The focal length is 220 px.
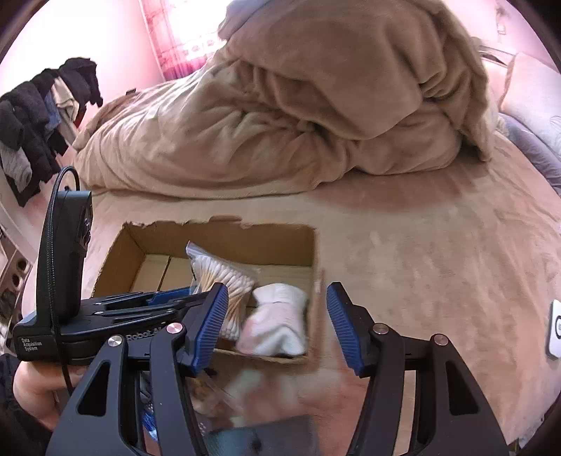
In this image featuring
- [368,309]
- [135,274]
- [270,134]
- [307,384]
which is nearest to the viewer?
[307,384]

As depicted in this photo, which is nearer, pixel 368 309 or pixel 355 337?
pixel 355 337

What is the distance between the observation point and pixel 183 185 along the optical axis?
14.78 inches

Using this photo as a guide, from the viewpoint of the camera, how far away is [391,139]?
0.303 m

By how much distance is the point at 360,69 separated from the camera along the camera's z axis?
0.171 m

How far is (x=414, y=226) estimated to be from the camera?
264 millimetres

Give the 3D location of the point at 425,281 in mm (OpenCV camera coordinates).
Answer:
(175, 61, 207)

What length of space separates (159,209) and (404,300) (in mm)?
435

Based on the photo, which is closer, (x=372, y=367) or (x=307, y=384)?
(x=372, y=367)

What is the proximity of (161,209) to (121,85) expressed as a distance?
2.393 m

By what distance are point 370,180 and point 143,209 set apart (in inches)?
17.81

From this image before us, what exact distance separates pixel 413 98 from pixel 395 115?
4.7cm

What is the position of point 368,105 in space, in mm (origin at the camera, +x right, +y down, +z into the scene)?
(113, -153, 218)

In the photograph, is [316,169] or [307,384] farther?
[316,169]

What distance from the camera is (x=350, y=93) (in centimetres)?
20.6

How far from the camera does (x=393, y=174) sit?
35.3 cm

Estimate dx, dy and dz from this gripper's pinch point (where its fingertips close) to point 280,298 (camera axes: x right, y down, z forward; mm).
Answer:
(2, 26, 61)

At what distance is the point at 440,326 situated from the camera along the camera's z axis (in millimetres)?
166

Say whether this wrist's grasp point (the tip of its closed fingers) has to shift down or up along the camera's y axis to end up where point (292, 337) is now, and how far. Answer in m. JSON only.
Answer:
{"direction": "down", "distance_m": 0.048}

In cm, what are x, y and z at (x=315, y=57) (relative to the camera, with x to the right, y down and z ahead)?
(4.0, -18.3, 17.2)

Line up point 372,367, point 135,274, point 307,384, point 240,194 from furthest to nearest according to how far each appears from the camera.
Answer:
point 240,194
point 135,274
point 307,384
point 372,367

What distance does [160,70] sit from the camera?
1989 millimetres

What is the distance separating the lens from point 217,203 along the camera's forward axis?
367mm

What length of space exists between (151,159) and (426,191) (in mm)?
513

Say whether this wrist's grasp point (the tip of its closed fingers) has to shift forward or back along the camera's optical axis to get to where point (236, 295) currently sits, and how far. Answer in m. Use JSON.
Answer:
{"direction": "forward", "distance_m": 0.061}

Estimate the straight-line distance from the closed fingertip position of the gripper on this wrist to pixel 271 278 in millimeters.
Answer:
114

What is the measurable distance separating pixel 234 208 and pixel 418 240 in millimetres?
285
